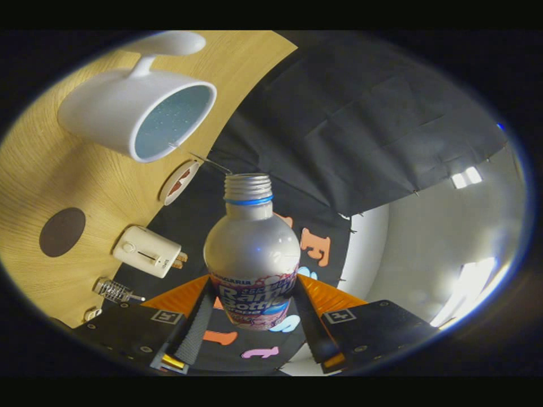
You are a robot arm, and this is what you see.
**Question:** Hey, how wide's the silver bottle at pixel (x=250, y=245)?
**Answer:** Approx. 63 millimeters.

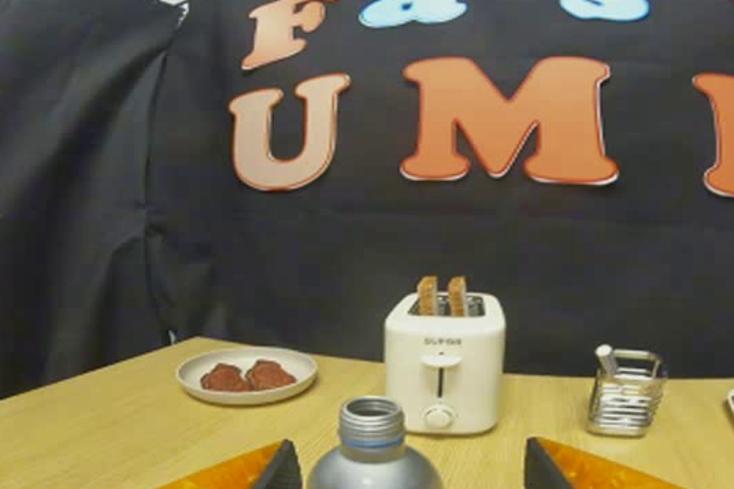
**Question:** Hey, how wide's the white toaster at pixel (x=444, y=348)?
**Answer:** Approx. 131 millimeters.

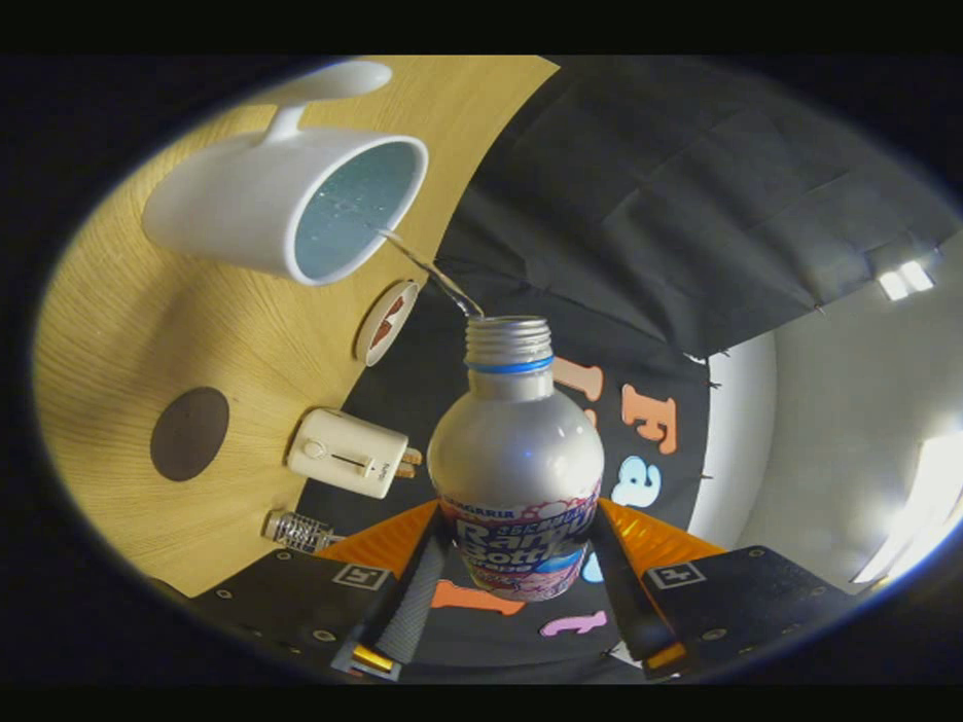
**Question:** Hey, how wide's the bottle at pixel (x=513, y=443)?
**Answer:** Approx. 62 millimeters.

